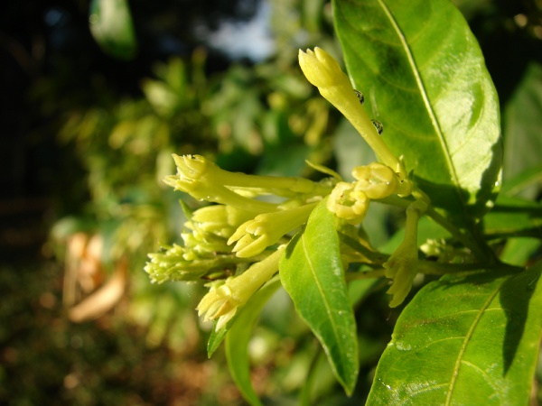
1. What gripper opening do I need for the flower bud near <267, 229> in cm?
0.5 centimeters
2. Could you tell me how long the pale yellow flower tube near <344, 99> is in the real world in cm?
2.5 centimeters
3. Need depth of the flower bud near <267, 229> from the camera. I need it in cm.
12.5 centimeters
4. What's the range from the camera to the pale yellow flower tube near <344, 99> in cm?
13.1 centimeters
